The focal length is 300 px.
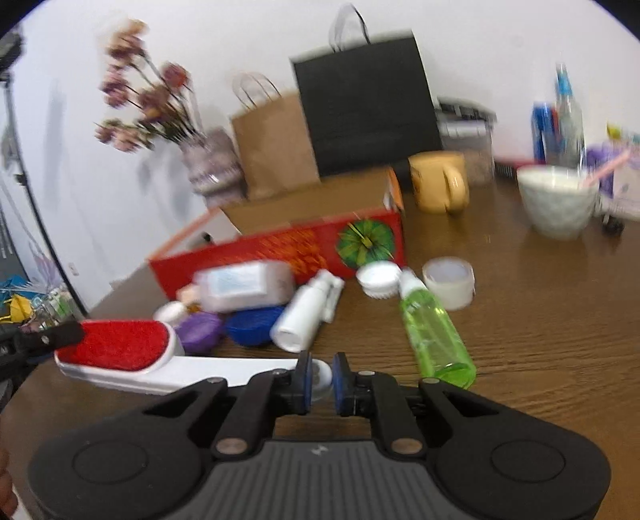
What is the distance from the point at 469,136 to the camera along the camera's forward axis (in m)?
0.458

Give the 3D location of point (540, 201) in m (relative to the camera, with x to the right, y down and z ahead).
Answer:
(0.256, -0.101, 0.267)

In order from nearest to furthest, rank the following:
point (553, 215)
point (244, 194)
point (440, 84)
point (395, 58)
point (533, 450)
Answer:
point (533, 450), point (553, 215), point (395, 58), point (440, 84), point (244, 194)

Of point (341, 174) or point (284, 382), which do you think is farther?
point (341, 174)

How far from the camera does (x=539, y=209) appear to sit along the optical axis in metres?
0.276

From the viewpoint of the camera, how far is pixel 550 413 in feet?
0.420

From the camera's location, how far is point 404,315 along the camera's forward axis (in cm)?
21.5

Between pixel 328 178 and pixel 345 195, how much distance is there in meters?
0.118

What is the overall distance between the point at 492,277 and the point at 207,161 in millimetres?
643

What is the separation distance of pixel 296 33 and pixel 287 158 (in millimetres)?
325

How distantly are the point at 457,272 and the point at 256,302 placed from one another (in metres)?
0.183

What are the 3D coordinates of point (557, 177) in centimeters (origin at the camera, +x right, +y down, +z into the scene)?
(32.4, -15.2, 28.9)

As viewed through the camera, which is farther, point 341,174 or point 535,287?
point 341,174

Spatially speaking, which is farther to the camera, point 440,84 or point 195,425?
point 440,84

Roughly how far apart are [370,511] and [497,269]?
290 millimetres

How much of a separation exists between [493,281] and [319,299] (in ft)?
0.551

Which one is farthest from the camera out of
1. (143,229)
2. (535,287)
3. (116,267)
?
(116,267)

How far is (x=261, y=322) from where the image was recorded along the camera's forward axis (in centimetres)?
25.1

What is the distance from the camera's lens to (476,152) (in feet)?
1.561

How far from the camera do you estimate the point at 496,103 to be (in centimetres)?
47.5

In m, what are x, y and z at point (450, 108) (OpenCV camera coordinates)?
(0.244, -0.339, 0.447)

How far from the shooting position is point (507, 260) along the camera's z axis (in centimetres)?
27.4

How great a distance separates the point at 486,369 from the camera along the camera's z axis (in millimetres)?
174
